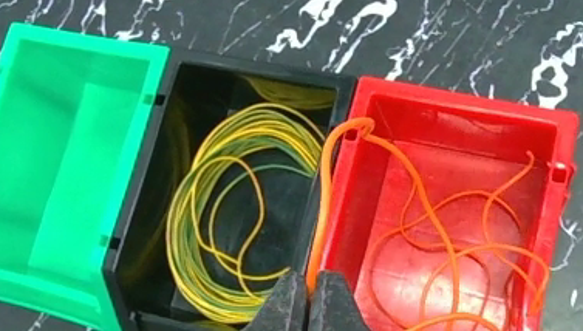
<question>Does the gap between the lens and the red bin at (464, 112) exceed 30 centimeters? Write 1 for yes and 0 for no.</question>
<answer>1</answer>
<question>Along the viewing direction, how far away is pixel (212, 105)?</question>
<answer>Approx. 45.0 centimeters</answer>
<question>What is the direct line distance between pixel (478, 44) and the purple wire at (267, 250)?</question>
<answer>Purple wire not found</answer>
